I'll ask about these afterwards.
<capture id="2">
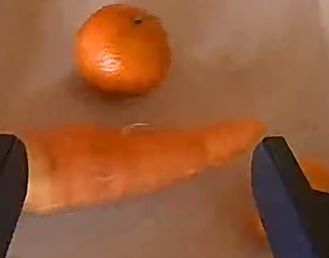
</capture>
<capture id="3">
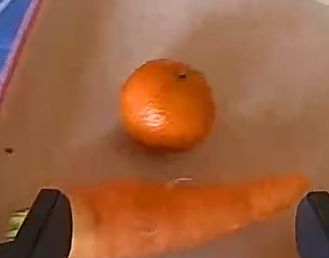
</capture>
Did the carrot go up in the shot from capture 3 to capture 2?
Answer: yes
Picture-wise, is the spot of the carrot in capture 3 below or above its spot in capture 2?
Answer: below
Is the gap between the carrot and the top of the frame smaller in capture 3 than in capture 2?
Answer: no
